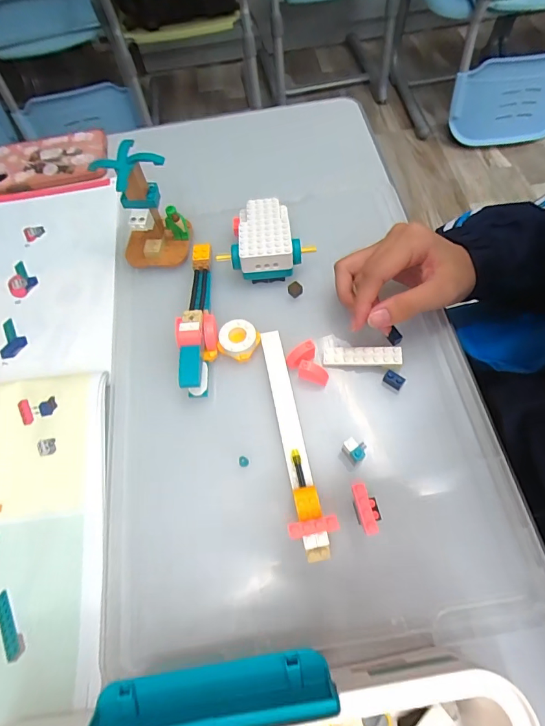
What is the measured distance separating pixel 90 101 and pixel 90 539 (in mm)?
1482

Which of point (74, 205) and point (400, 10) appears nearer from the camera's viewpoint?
point (74, 205)

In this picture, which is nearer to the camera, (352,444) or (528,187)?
(352,444)

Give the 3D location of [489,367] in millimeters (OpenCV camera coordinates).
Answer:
(187, 4, 358)

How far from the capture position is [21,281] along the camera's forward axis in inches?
16.55

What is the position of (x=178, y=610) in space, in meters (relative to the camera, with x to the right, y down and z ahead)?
(-0.064, 0.167, 0.279)

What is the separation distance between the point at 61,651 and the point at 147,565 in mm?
71

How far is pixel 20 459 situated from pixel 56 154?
0.37m

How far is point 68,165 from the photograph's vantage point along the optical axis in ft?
1.60

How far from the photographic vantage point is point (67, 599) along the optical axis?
0.29 m

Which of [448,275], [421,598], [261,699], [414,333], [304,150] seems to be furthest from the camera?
[304,150]

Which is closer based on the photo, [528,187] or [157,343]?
[157,343]

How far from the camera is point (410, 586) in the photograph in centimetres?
28.3

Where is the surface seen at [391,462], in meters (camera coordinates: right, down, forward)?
(0.092, 0.077, 0.320)

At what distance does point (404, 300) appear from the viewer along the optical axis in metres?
0.31

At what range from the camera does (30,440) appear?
329mm

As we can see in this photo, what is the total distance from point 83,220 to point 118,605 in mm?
379

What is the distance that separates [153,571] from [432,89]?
1657mm

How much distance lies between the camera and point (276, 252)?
1.190 feet

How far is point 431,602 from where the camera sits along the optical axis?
27.5cm

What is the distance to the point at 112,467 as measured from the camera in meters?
0.32

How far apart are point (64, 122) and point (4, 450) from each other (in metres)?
1.46

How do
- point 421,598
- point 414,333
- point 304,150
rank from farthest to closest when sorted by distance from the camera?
point 304,150
point 414,333
point 421,598
